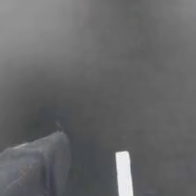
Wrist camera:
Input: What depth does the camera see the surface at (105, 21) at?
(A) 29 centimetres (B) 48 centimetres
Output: B
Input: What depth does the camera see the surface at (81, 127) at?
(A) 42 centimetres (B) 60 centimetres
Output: A
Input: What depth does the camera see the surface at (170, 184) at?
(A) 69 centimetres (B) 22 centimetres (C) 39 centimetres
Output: C
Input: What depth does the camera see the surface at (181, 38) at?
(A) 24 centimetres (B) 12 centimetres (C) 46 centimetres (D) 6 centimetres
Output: C
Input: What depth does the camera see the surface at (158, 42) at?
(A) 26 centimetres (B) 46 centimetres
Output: B
